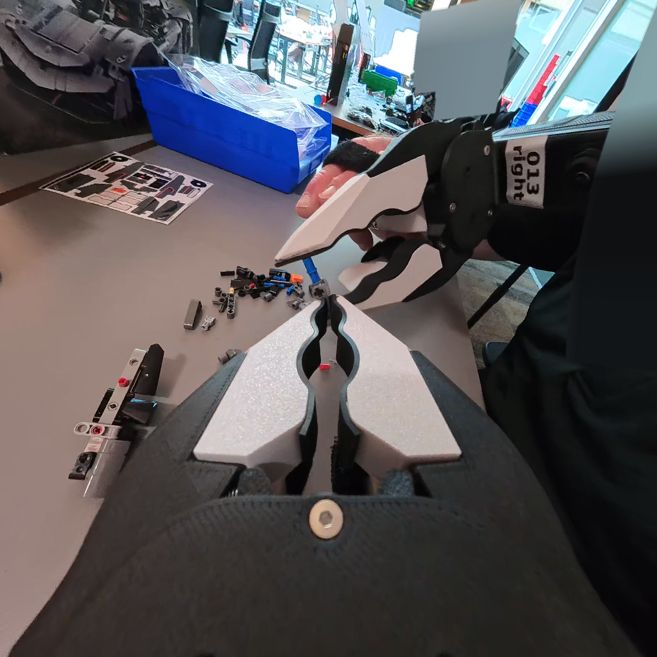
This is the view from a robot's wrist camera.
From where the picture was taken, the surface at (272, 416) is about 73 millimetres away.
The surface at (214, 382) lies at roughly 83 millimetres from the camera.
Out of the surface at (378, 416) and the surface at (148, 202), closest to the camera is the surface at (378, 416).
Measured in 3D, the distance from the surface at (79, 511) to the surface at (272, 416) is 184 millimetres.
